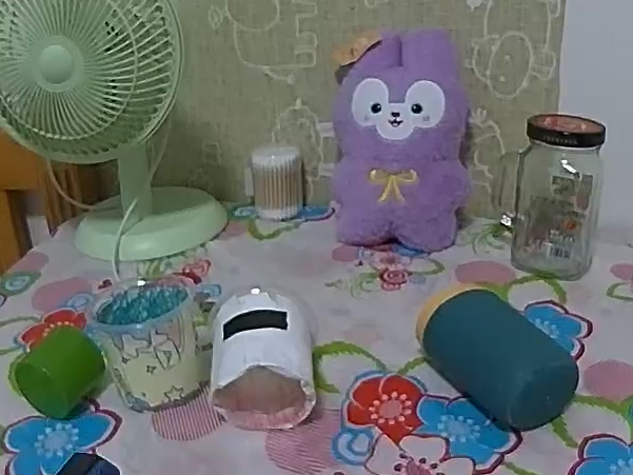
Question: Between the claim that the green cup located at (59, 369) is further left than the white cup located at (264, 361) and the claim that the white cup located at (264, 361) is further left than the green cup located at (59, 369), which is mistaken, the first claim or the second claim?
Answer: the second claim

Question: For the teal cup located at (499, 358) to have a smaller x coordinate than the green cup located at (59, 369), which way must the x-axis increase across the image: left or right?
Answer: left

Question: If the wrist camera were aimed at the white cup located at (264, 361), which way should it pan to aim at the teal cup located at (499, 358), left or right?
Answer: right

